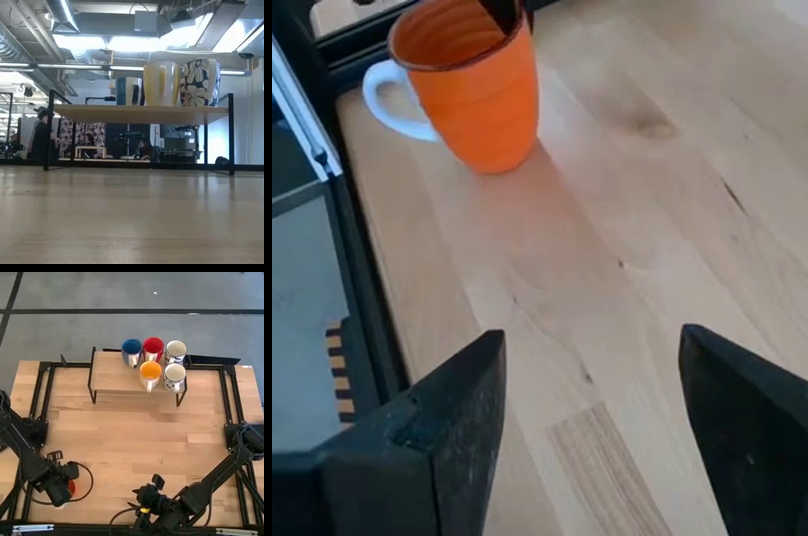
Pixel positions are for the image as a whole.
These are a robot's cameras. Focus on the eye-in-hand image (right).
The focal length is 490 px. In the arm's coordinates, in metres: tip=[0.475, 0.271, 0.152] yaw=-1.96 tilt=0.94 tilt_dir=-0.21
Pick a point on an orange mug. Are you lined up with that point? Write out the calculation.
Orange mug: pixel (472, 86)
Going straight down, the gripper lands at: (649, 470)
Gap right in the image ≈ -0.077 m
Gap up in the image ≈ 0.203 m
Image right, in the arm's axes = (cos(yaw), sin(yaw)) = (cos(-1.96), sin(-1.96)) = (-0.379, -0.925)
Image up, in the arm's axes = (-sin(yaw), cos(yaw)) = (0.925, -0.379)
Move = gap right * image right + gap up * image up = -0.077 * (-0.379, -0.925) + 0.203 * (0.925, -0.379) = (0.217, -0.006) m
New position = tip + move = (0.475, 0.271) + (0.217, -0.006) = (0.692, 0.265) m
Distance to move = sqrt(0.217^2 + (-0.006)^2) = 0.217 m
Lined up (within 0.02 m)? 0.217 >= 0.02, so no
